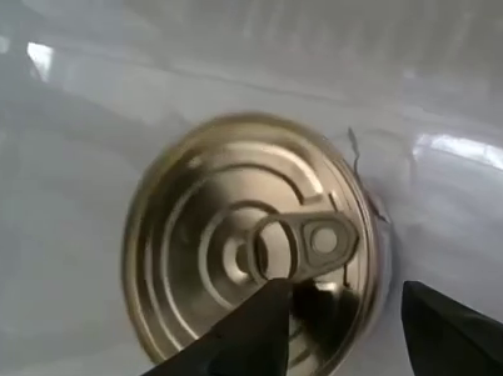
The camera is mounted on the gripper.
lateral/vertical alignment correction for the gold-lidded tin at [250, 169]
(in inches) left 1, up 1
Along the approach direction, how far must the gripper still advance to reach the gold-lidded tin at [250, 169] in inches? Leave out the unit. 1
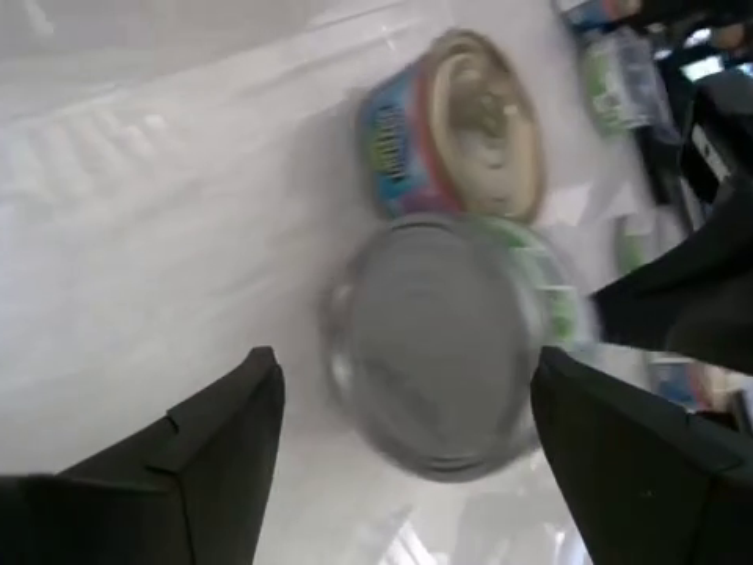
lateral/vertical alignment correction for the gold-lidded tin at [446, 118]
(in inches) right 1, up 2
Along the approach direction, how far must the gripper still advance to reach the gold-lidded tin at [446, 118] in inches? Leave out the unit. 4
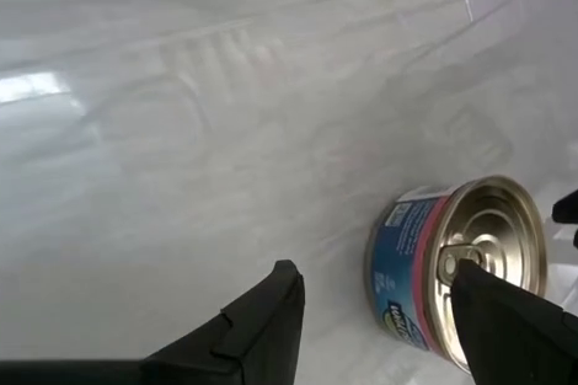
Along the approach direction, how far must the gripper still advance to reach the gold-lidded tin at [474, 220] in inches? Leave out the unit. 2
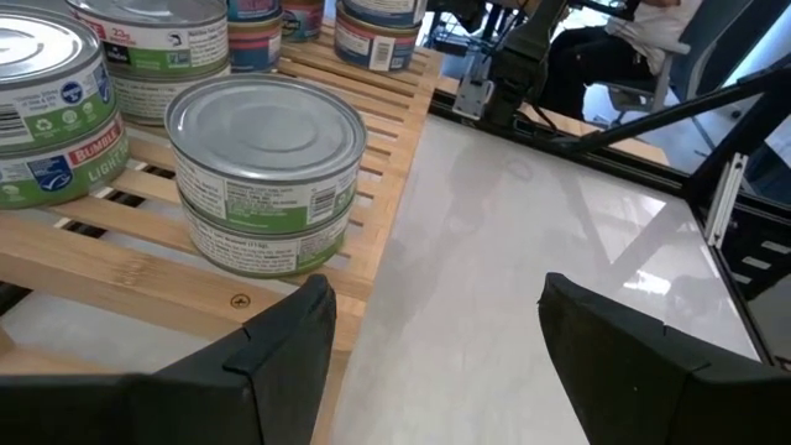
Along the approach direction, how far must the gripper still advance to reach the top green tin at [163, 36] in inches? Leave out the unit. 6
